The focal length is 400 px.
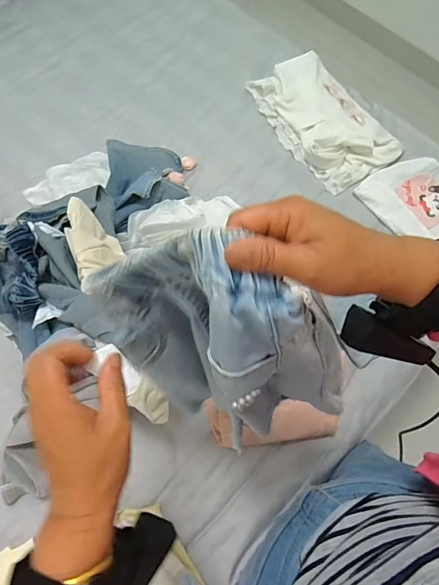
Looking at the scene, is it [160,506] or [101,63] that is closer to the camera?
[160,506]

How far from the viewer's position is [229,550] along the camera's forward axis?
0.676 meters

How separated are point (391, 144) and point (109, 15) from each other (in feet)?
2.892

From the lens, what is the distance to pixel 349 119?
3.161 feet

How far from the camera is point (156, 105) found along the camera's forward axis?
1.020m

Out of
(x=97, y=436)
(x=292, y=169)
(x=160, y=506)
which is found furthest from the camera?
(x=292, y=169)

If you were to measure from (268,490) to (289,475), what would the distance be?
0.045 m

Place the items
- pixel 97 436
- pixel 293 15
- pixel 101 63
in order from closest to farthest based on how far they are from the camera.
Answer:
pixel 97 436, pixel 101 63, pixel 293 15

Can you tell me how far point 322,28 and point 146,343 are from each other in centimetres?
197.7

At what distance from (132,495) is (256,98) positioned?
94.3 cm

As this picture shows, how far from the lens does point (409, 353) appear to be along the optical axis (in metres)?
0.315

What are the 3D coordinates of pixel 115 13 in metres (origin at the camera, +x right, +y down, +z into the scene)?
(-0.301, -0.811, 1.156)

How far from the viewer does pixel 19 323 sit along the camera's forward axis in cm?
73.5

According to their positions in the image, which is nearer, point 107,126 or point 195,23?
point 107,126

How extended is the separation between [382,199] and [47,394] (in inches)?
33.32

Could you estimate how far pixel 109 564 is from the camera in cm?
27.4

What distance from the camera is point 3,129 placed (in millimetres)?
996

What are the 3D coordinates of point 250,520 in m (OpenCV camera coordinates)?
(0.054, 0.398, 0.693)

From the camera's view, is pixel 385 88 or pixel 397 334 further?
pixel 385 88

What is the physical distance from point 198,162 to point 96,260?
42.3cm

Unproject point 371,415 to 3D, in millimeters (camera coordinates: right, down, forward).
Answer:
(300, 243, 783)

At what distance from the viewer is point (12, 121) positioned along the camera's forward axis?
3.284ft

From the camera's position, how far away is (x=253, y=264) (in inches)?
9.83
